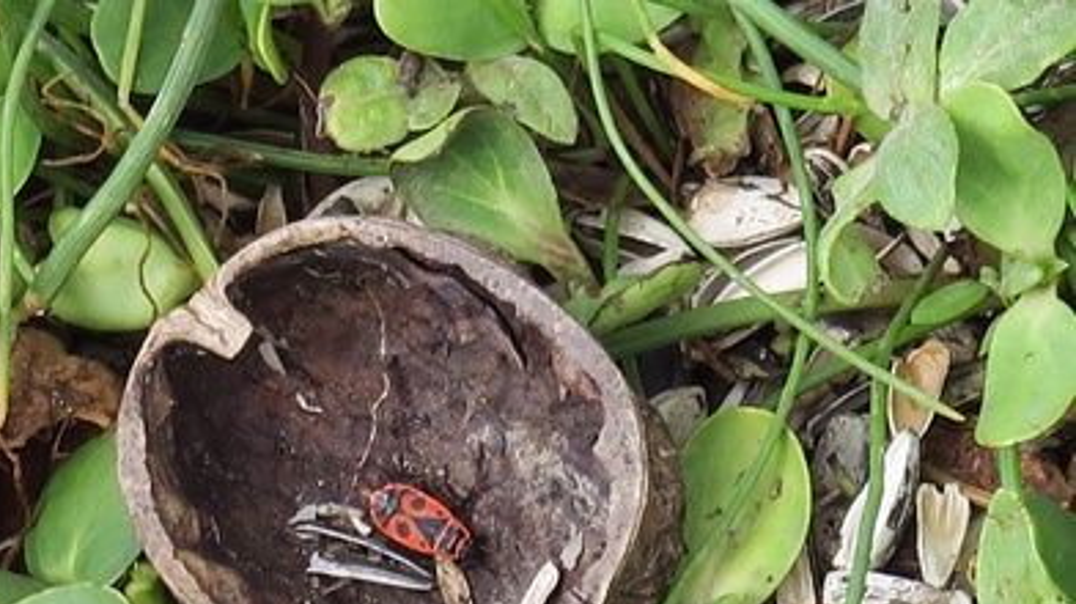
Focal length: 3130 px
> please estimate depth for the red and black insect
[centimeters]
Around 28.0cm.
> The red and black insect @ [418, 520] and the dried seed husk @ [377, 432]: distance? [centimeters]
Around 1.1cm.
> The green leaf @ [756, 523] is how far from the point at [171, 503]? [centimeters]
Around 5.2cm.
